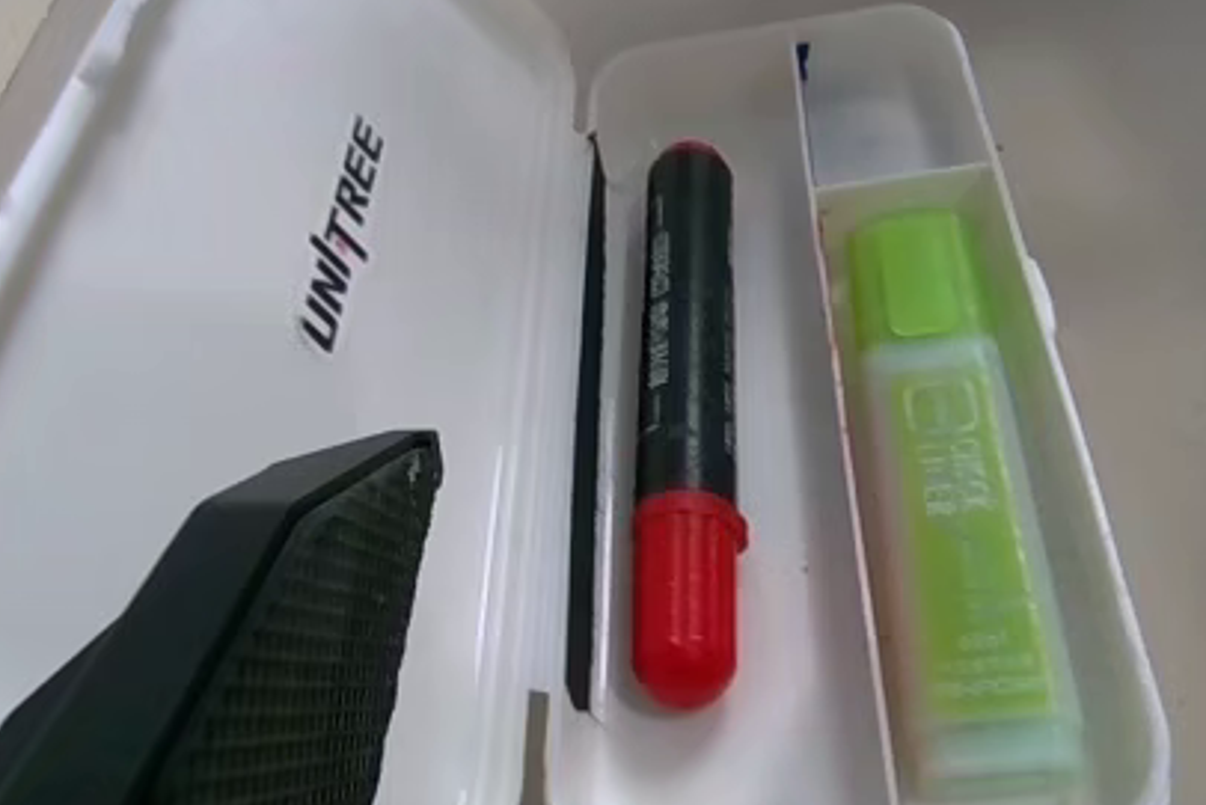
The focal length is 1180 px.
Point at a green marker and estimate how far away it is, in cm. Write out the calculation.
Location: (960, 568)
Edges: (870, 518), (1028, 490)
Span in pixels = sqrt((1028 - 870)^2 + (518 - 490)^2) = 160 px
Physical span ≈ 2.6 cm
Depth = focal length * physical span / span in pixels = 1180 * 2.6 / 160 = 19.2 cm
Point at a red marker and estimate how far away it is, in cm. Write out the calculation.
Location: (690, 533)
Edges: (640, 424), (732, 424)
Span in pixels = 732 - 640 = 92 px
Physical span ≈ 1.6 cm
Depth = focal length * physical span / span in pixels = 1180 * 1.6 / 92 = 20.5 cm
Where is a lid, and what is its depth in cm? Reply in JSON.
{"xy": [280, 233], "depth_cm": 17.1}
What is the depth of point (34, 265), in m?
0.130
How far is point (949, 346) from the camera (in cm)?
20.3
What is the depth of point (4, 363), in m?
0.124
